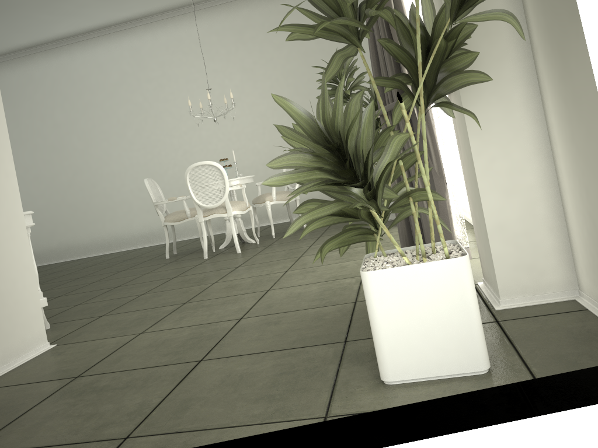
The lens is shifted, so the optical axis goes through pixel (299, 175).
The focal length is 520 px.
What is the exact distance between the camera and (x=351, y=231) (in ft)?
5.84

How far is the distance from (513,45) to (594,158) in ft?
2.12

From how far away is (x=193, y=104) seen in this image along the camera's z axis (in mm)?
9042

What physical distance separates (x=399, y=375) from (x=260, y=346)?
804 millimetres

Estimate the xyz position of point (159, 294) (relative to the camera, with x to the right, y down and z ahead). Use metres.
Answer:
(-1.07, 0.92, 3.96)

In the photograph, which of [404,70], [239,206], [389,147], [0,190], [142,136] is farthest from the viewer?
[142,136]

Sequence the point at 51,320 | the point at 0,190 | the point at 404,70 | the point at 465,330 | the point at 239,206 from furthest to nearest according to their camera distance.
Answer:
1. the point at 239,206
2. the point at 51,320
3. the point at 0,190
4. the point at 404,70
5. the point at 465,330

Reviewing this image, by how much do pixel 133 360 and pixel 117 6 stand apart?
7356mm

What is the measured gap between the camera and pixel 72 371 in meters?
2.37

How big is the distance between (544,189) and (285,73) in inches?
276

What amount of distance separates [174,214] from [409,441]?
544cm

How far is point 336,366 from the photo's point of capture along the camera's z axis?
5.92 feet

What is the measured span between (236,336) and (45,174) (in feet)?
27.8

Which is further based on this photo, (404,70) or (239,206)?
(239,206)

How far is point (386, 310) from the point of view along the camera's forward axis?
5.12 ft

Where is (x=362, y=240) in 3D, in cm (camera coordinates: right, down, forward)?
(23, 23, 187)

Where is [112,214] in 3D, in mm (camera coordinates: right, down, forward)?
(-3391, 721, 9371)

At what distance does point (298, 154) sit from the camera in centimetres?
158

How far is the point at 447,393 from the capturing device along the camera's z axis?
4.74 ft

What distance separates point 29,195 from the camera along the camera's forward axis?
9.67 m

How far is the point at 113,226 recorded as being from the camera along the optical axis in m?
9.38

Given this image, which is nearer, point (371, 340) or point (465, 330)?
point (465, 330)

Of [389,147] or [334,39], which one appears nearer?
[389,147]
